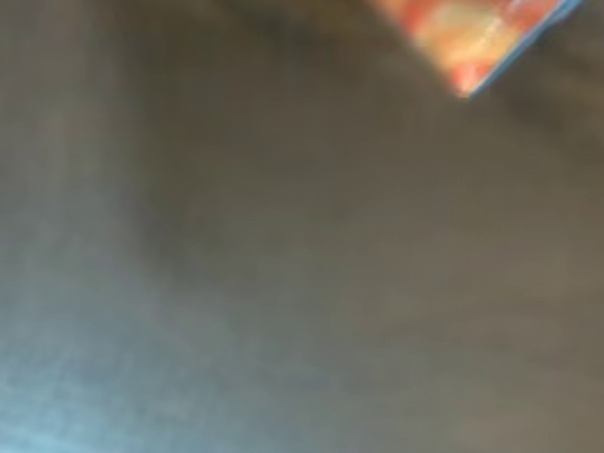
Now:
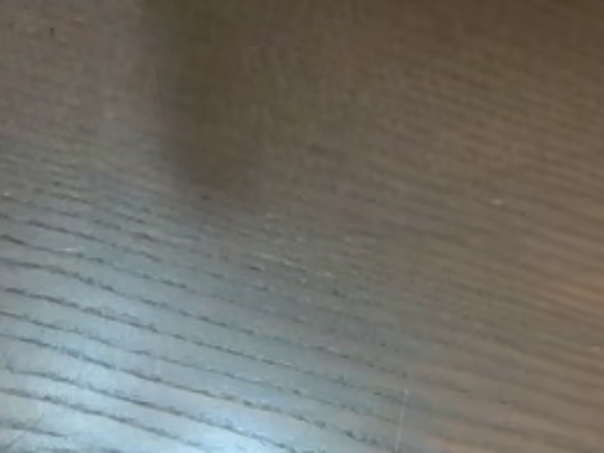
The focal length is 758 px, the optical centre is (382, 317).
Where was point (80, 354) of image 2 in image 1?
out of view
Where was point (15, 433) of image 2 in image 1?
out of view
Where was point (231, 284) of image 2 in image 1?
[144, 437]
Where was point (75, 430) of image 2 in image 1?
out of view
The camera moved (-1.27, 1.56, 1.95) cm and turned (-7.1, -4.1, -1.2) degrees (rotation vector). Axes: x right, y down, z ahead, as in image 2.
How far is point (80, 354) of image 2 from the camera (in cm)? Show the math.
Same point in image 1: out of view, so can't triangulate
Estimated depth ≈ 21.1 cm
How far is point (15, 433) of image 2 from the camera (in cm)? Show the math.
Same point in image 1: out of view, so can't triangulate
Estimated depth ≈ 21.4 cm
